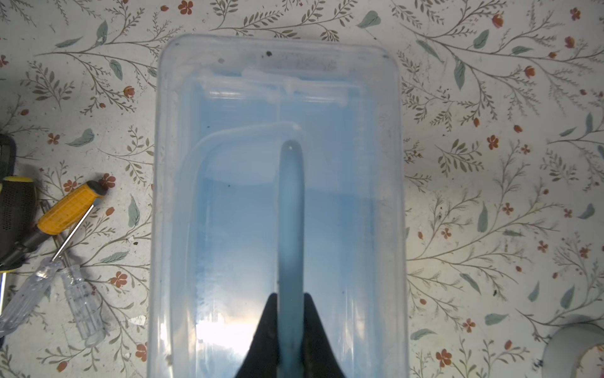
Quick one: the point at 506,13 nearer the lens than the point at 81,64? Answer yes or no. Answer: No
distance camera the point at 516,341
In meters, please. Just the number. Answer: 0.252
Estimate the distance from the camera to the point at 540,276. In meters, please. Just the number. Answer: 0.259
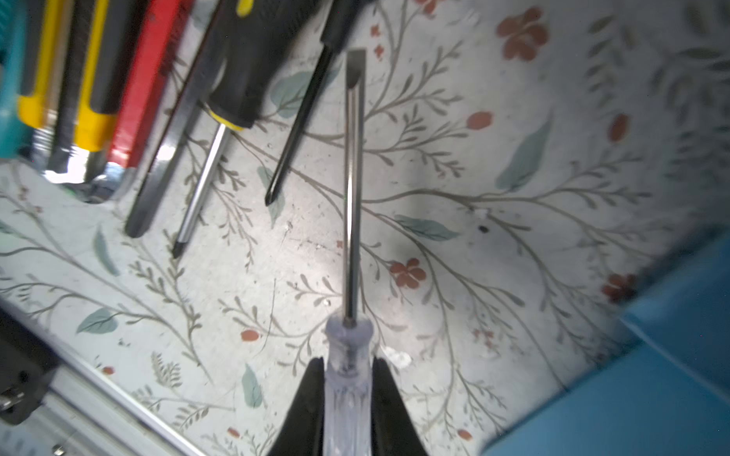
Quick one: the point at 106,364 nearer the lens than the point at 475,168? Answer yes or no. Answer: No
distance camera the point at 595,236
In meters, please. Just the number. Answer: 0.113
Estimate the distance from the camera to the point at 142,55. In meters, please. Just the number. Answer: 0.099
